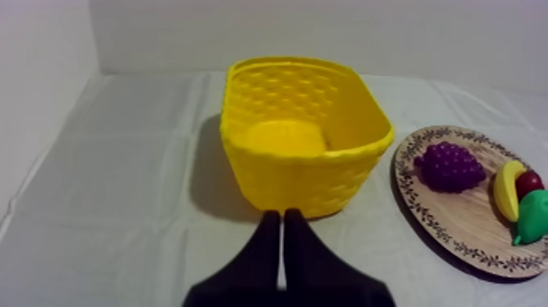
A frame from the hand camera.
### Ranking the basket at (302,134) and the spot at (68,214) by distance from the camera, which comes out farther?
The basket at (302,134).

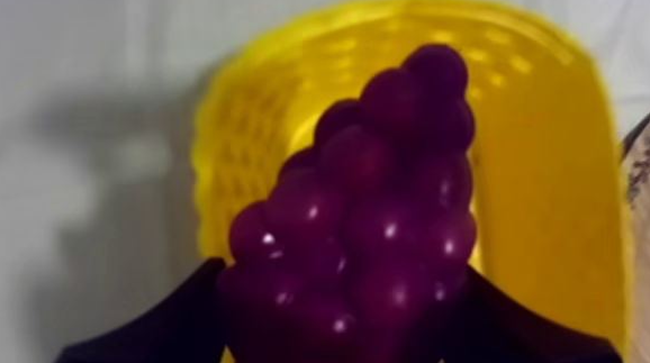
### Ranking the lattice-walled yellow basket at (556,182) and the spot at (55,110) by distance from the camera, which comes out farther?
The spot at (55,110).

